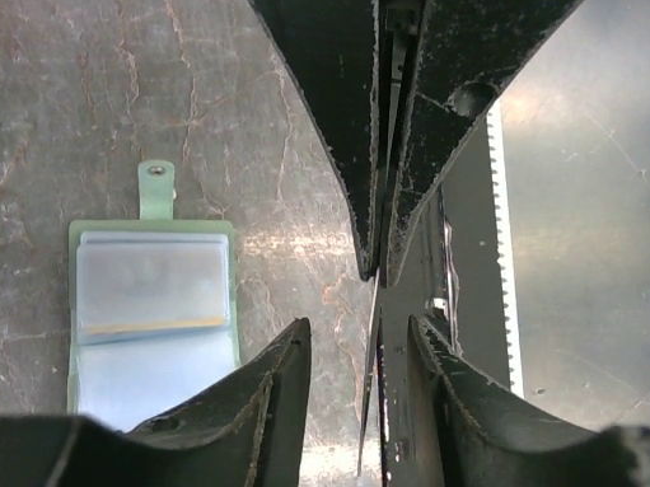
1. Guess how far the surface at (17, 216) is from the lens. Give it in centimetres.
About 33.3 cm
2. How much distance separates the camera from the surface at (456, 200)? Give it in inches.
About 16.6 in
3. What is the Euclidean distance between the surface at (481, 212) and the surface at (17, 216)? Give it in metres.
About 0.345 m
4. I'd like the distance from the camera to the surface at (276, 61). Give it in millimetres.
About 405 mm
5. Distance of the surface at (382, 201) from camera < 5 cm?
Nope
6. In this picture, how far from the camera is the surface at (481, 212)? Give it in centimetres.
About 42.6 cm
